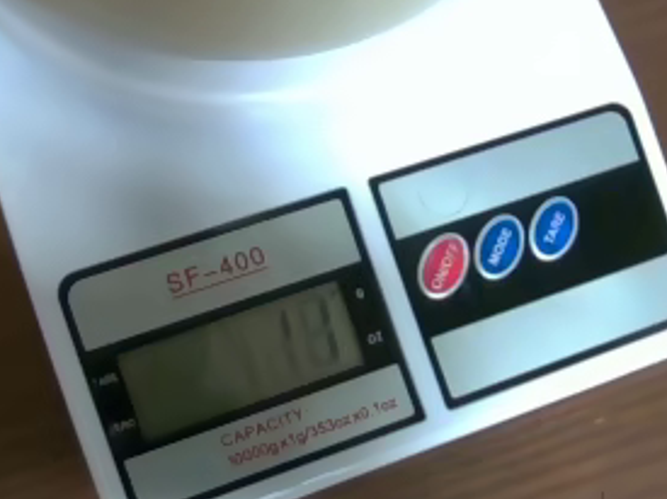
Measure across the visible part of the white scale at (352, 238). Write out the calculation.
True size ≈ 14.7 cm
Edges: (15, 248), (618, 48)
Apparent size = √((618 - 15)² + (248 - 48)²) = 635 px
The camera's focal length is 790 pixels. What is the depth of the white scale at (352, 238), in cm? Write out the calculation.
Distance = focal length × true size / apparent size = 790 × 14.7 / 635 = 18.3 cm
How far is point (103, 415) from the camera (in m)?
0.167
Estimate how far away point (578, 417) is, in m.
0.195
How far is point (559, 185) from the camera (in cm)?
18.2
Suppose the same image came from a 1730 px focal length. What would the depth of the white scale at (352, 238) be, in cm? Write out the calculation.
Distance = focal length × true size / apparent size = 1730 × 14.7 / 635 = 40.0 cm
